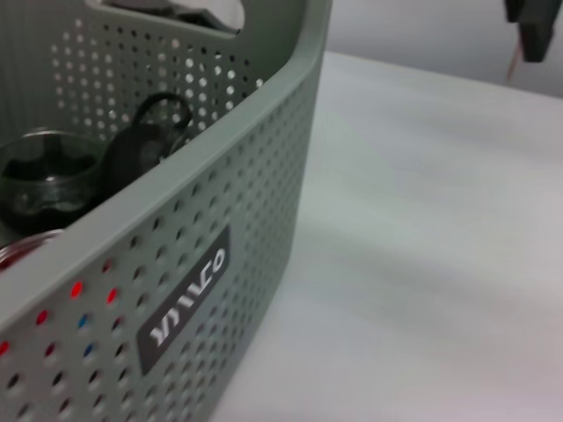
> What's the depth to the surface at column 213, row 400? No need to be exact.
Somewhere near 24 cm.
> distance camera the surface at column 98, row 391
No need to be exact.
The depth is 14 cm.
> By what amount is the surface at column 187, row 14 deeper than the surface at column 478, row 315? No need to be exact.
My estimate is 6 cm.
